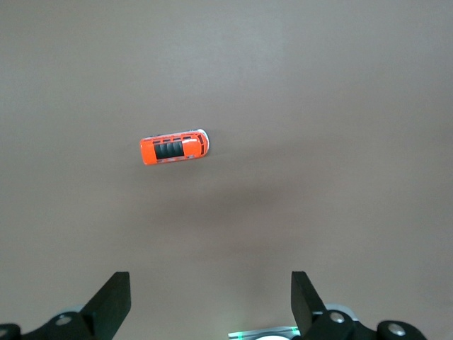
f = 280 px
Measured against the claw, the bus at (173,148) lies left.
The up/down offset of the bus at (173,148) from the tool axis, in the gripper's frame, is 7.7cm up.
